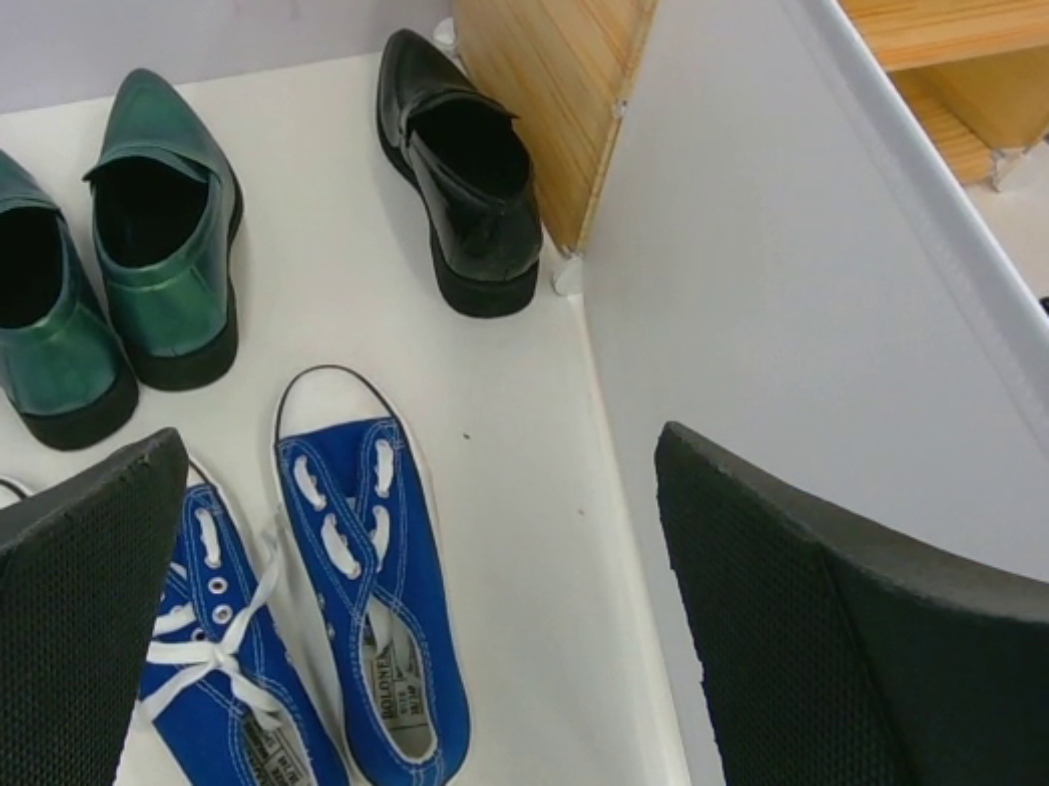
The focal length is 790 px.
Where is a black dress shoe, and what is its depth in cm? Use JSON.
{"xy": [446, 135], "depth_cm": 57.7}
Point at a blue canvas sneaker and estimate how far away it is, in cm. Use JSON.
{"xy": [223, 696], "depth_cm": 37.7}
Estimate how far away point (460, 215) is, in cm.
52.7
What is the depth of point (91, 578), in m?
0.106
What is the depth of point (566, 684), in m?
0.433
